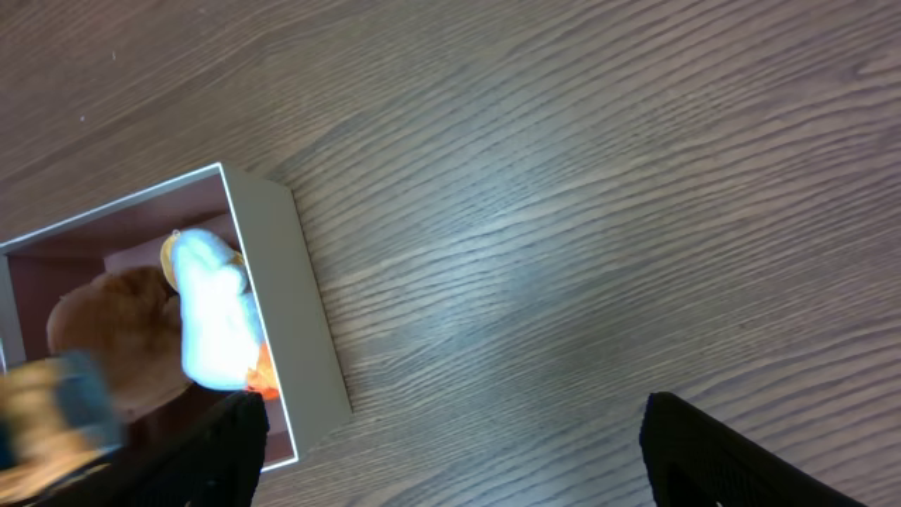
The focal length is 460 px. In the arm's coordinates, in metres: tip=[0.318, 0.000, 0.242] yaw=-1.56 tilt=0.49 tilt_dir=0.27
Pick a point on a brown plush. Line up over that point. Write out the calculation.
Brown plush: at (114, 321)
Spot straight below the gripper: (494, 313)
Offset right in the picture ≈ -0.258 m
Offset up in the picture ≈ -0.003 m
Picture right, in the arm's axes = (cos(yaw), sin(yaw)) = (cos(-1.56), sin(-1.56)) = (0.011, -1.000)
Picture up, in the arm's axes = (-sin(yaw), cos(yaw)) = (1.000, 0.011)
Move = offset right × picture right + offset up × picture up = -0.258 × (0.011, -1.000) + (-0.003) × (1.000, 0.011) = (-0.006, 0.258) m
Target = tip + move = (0.318, 0.000) + (-0.006, 0.258) = (0.312, 0.258) m
Distance to move = √((-0.006)² + 0.258²) = 0.258 m
Lined up already (within 0.02 m)? 0.258 ≥ 0.02, so no
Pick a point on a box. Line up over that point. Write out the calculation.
Box: at (245, 197)
Spot straight below the gripper: (494, 313)
Offset right in the picture ≈ -0.162 m
Offset up in the picture ≈ 0.081 m
Picture right, in the arm's axes = (cos(yaw), sin(yaw)) = (cos(-1.56), sin(-1.56)) = (0.011, -1.000)
Picture up, in the arm's axes = (-sin(yaw), cos(yaw)) = (1.000, 0.011)
Move = offset right × picture right + offset up × picture up = -0.162 × (0.011, -1.000) + 0.081 × (1.000, 0.011) = (0.079, 0.163) m
Target = tip + move = (0.318, 0.000) + (0.079, 0.163) = (0.397, 0.163) m
Distance to move = √(0.079² + 0.163²) = 0.181 m
Lined up already (within 0.02 m)? 0.181 ≥ 0.02, so no
